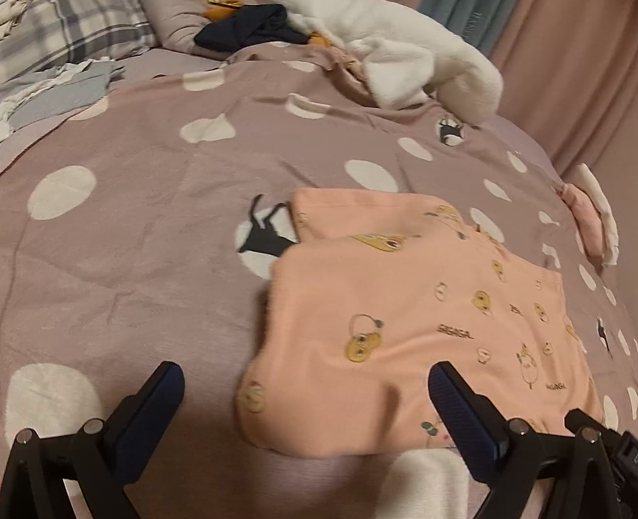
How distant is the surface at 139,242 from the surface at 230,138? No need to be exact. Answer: 17 cm
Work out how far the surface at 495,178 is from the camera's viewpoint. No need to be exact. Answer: 52 cm
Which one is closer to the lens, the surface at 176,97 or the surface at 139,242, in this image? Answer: The surface at 139,242
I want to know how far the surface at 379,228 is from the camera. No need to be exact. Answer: 22 cm
